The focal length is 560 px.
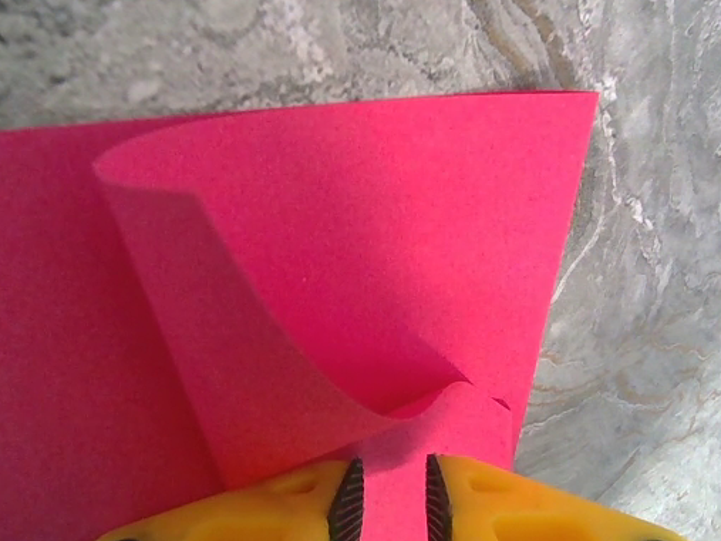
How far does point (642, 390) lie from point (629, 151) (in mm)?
84

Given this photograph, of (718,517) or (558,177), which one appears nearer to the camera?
(558,177)

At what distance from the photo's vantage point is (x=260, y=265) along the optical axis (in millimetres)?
64

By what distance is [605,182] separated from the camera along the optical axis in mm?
107

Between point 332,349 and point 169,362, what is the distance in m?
0.022

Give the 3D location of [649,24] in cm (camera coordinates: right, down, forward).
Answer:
(5.2, -4.4, 9.8)

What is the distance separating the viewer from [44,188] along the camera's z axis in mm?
49

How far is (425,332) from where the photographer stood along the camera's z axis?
86 millimetres

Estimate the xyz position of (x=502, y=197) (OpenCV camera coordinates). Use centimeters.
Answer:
(2.1, -1.1, 8.4)

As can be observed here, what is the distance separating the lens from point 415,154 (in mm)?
71

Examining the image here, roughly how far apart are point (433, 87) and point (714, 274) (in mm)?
133

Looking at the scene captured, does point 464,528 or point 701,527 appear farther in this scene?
point 701,527

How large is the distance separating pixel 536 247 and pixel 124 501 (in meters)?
0.071

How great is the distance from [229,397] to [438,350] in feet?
0.116

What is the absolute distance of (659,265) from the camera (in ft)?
0.446

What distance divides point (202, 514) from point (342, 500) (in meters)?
0.018

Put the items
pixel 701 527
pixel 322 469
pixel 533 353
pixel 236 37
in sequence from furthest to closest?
pixel 701 527 > pixel 533 353 > pixel 322 469 > pixel 236 37

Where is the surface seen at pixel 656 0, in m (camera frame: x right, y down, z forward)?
(0.052, -0.048, 0.096)

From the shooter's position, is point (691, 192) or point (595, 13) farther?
point (691, 192)

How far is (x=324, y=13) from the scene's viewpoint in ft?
0.201

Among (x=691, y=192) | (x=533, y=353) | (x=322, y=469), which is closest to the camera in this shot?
(x=322, y=469)

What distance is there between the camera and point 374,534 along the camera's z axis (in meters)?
0.100

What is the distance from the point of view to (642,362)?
0.500 ft
